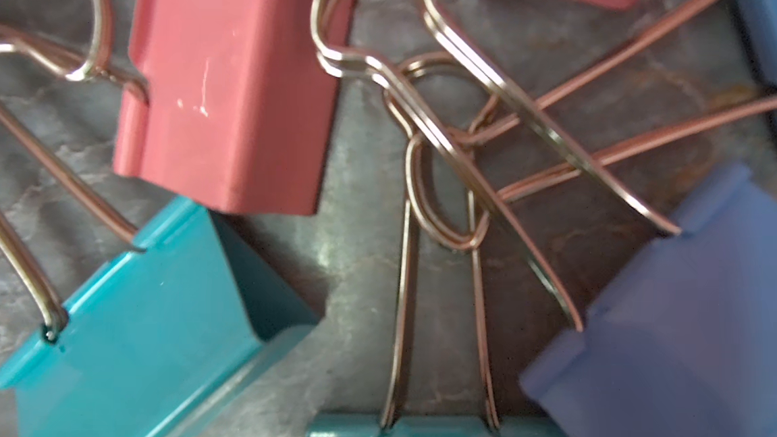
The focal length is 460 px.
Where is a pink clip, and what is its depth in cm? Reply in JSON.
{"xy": [229, 134], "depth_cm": 7.1}
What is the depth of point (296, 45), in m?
0.074
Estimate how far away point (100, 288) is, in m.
0.084
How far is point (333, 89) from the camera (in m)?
0.084
